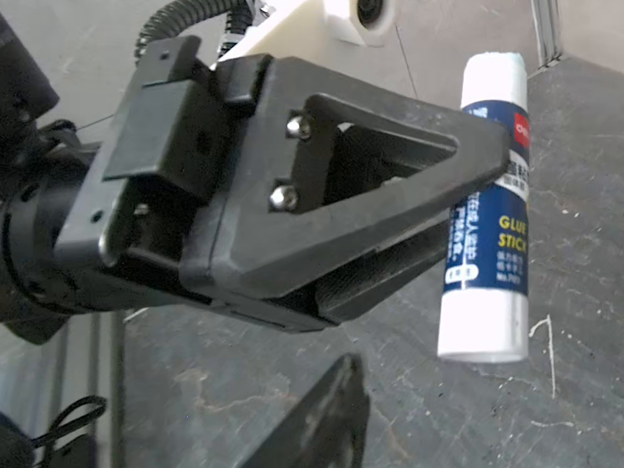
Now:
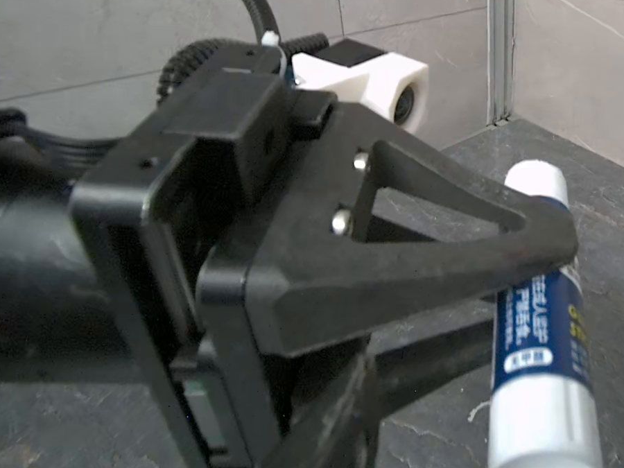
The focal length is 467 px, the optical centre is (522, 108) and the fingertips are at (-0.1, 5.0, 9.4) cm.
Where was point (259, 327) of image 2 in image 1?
[240, 291]
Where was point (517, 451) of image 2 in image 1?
[459, 353]
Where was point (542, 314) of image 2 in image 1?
[473, 232]
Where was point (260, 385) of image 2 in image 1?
[284, 316]
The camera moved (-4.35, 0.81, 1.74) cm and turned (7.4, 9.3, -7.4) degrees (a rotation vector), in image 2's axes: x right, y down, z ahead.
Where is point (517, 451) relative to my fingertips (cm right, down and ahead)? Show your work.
In image 1: (459, 353)
Lens distortion: small
Without the rotation = (459, 353) rotated by (-7.4, -9.3, 7.4) degrees = (331, 432)
Shift in x = 331 − 517 = -186 px
Pixels from centre = 331 − 522 = -191 px
Depth = (focal length × move right − pixels from centre × move ahead) / shift = (467 × (-4.35) − (-191) × 1.74) / (-186) = (-2031.45 − (-332.34)) / (-186) = -1699.11 / (-186) = 9.1 cm
Right of the camera ≈ -0.1 cm
Down from the camera ≈ 6.3 cm
Offset = (right, down, depth) − fingertips = (-0.1, 6.3, 9.1) − (-0.1, 5.0, 9.4) = (0.0, 1.3, -0.3) cm
If I closed now, would that point be between the fingertips? yes
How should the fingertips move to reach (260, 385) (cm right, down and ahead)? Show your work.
In image 1: (284, 316)
Lens distortion: small
Without the rotation = (284, 316) rotated by (-7.4, -9.3, 7.4) degrees = (121, 378)
Shift in x = 121 − 260 = -139 px
Pixels from centre = 121 − 522 = -401 px
Depth = (focal length × move right − pixels from centre × move ahead) / shift = (467 × (-4.35) − (-401) × 1.74) / (-139) = (-2031.45 − (-697.74)) / (-139) = -1333.71 / (-139) = 9.6 cm
Right of the camera ≈ -5.4 cm
Down from the camera ≈ 5.3 cm
Offset = (right, down, depth) − fingertips = (-5.4, 5.3, 9.6) − (-0.1, 5.0, 9.4) = (-5.3, 0.3, 0.2) cm
If I closed now, would that point be between the fingertips? no
